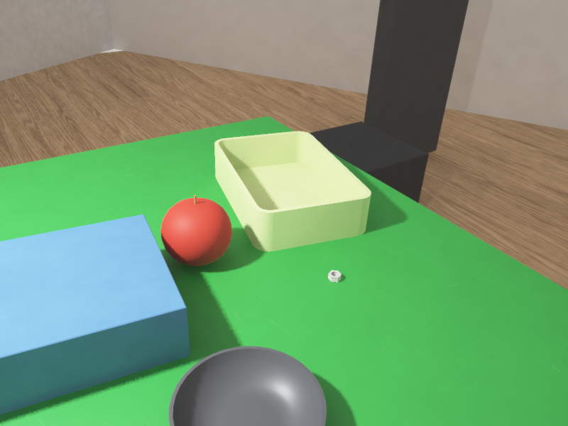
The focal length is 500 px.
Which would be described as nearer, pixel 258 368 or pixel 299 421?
pixel 299 421

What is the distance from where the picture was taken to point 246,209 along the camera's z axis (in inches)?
24.57

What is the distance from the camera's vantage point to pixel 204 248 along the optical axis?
54.2cm

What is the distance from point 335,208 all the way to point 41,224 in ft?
1.233

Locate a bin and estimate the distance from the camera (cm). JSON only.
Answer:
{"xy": [290, 184], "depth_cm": 75.9}

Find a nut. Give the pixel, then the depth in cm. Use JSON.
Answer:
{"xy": [334, 276], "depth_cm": 56.5}

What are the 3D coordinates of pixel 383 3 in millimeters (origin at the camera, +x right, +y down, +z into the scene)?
(477, -1010, 2408)

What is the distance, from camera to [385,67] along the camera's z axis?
2.505 m

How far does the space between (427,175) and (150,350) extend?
8.281 ft

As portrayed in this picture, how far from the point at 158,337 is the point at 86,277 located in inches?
3.61

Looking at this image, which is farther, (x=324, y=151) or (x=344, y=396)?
(x=324, y=151)

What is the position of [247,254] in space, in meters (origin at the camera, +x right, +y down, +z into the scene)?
(-0.044, 0.050, 0.605)

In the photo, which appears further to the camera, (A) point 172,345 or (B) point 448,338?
(B) point 448,338

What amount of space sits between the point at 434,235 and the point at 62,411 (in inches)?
18.70

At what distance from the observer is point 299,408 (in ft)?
1.342

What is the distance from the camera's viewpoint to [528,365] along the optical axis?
0.473m

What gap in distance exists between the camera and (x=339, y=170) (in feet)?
2.317

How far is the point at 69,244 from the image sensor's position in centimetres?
50.3

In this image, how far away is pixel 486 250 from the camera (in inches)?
24.96
